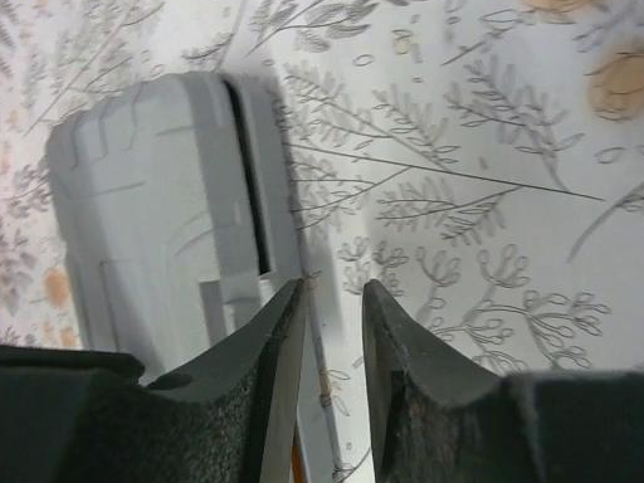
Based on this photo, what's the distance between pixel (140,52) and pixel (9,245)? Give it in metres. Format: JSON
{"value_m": 0.219}
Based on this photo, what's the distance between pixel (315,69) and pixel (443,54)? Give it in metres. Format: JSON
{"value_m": 0.054}
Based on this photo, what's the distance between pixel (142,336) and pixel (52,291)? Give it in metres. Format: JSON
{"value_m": 0.187}
